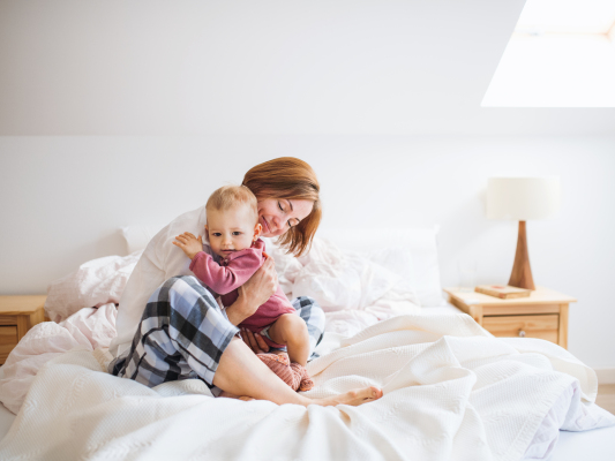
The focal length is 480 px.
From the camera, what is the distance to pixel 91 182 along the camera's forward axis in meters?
2.56

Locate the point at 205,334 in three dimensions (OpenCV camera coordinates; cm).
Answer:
(-22, 23, 104)

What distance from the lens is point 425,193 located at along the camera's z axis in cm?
276

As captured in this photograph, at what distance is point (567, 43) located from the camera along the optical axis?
2.72 meters

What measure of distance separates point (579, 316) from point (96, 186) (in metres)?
2.87

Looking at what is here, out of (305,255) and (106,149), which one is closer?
(305,255)

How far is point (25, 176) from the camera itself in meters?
2.53

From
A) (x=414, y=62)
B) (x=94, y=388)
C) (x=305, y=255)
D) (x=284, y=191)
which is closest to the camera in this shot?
(x=94, y=388)

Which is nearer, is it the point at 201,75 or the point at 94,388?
the point at 94,388

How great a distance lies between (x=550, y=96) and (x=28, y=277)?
3.06 metres

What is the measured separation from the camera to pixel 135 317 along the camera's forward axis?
1.25m

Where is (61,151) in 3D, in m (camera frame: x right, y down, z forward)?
(-1.31, -0.42, 2.54)

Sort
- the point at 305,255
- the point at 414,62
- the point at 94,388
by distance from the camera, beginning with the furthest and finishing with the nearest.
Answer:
the point at 414,62 → the point at 305,255 → the point at 94,388

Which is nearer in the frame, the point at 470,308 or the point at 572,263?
the point at 470,308

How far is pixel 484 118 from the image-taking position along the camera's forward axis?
271cm

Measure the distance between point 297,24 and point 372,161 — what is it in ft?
2.80

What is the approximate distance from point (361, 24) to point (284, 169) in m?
1.21

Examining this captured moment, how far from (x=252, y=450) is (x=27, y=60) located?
2268 mm

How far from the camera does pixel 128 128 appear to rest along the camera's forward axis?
256 centimetres

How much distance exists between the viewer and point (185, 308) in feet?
3.44

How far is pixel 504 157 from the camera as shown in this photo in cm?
281

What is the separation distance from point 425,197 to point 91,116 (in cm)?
187

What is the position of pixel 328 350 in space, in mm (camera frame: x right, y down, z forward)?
(66, 388, 1551)
